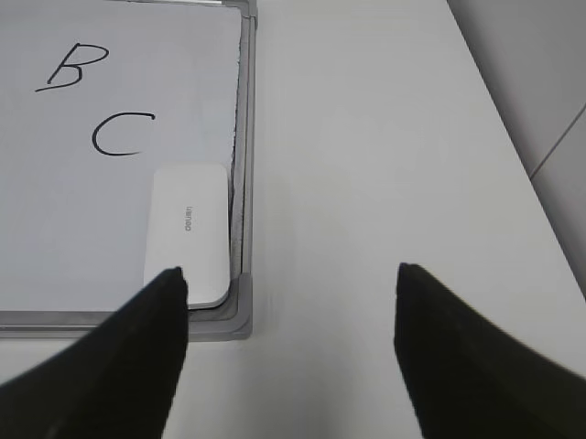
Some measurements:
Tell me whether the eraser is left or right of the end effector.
left
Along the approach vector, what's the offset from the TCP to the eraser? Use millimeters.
195 millimetres
